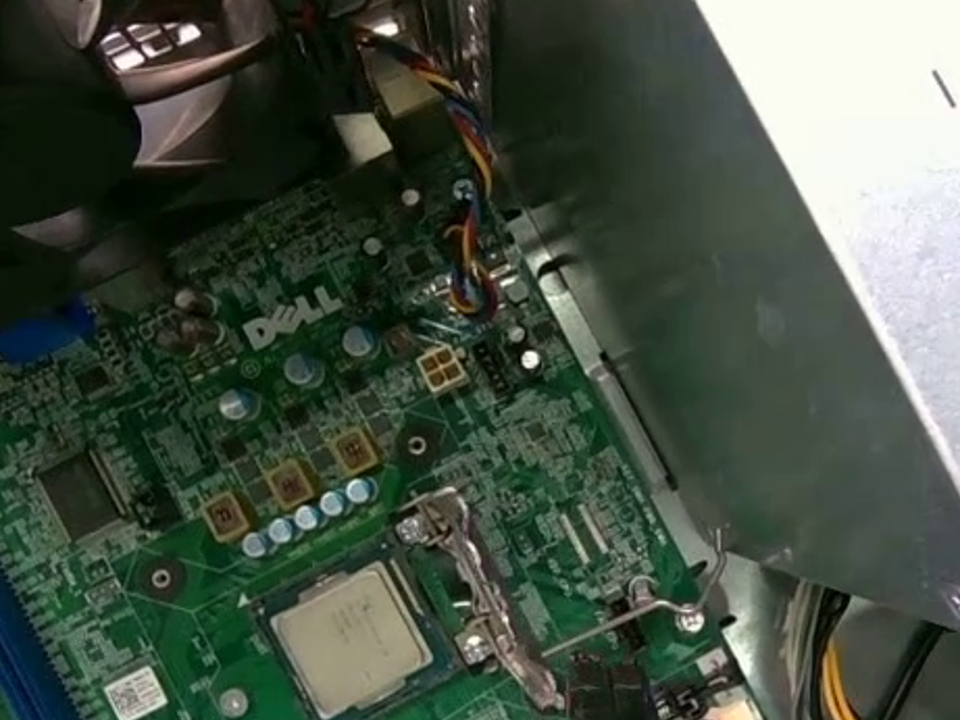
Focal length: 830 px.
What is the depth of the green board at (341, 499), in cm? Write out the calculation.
Real span ≈ 15.8 cm
Opposite edges: (50, 652), (581, 375)
Apparent span = √((581 − 50)² + (652 − 375)²) = 599 px
Depth = focal length × real span ÷ apparent span = 830 × 15.8 ÷ 599 = 21.9 cm
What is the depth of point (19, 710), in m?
0.20
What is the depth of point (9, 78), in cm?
11.1
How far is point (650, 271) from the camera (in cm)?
15.5
